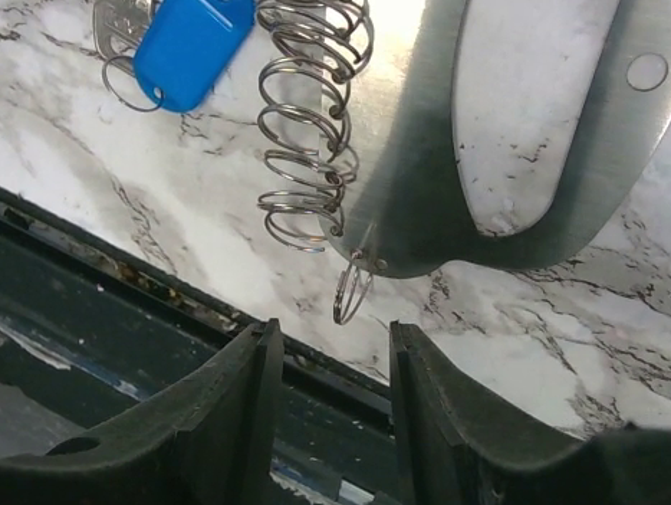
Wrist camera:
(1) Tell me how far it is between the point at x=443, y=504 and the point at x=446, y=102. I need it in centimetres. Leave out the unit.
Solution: 10.3
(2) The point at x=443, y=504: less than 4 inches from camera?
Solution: yes
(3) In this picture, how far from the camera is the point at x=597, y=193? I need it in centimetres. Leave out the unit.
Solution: 14.0
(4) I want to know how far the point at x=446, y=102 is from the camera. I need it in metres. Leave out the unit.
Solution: 0.142
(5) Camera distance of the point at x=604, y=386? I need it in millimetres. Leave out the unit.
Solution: 173
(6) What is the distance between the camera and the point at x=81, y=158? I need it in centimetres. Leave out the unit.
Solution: 20.4
